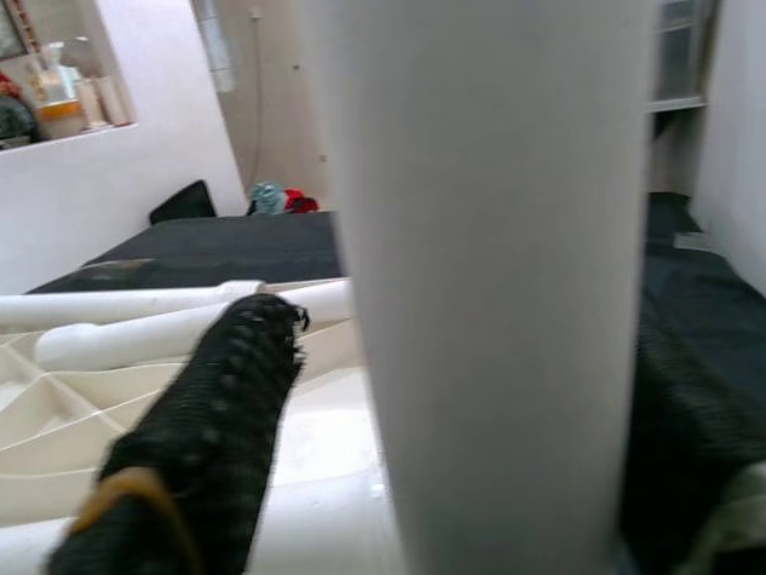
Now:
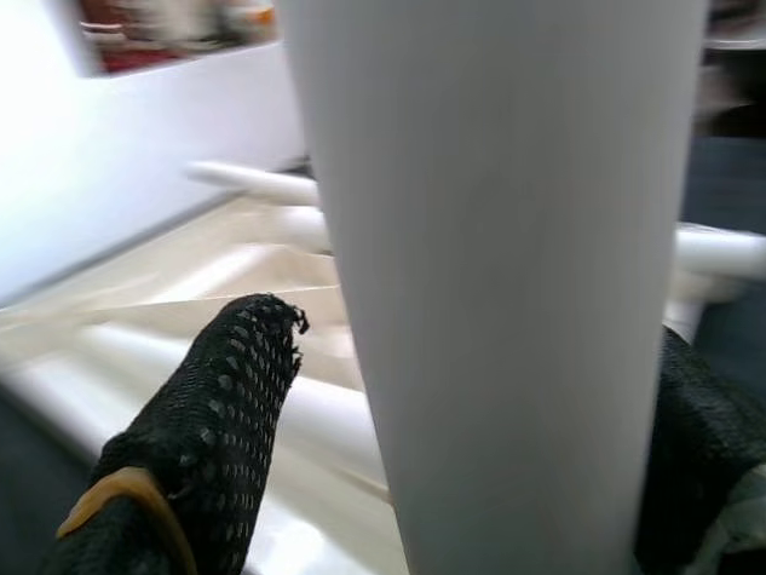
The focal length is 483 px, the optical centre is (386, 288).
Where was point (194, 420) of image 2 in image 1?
on the gripper
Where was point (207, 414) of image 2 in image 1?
on the gripper
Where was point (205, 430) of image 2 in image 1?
on the gripper
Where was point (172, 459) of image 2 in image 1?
on the gripper
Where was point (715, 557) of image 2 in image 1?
on the gripper
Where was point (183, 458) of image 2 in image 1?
on the gripper
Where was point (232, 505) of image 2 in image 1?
on the gripper
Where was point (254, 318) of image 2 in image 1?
on the gripper
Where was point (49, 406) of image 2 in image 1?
out of view
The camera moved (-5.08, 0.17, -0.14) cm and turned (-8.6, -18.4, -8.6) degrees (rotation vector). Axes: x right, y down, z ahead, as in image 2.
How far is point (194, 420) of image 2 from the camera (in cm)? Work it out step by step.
In image 1: it moves with the camera, so can't triangulate
Depth ≈ 5.9 cm
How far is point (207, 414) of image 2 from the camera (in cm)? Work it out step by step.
In image 1: it moves with the camera, so can't triangulate
Depth ≈ 6.0 cm
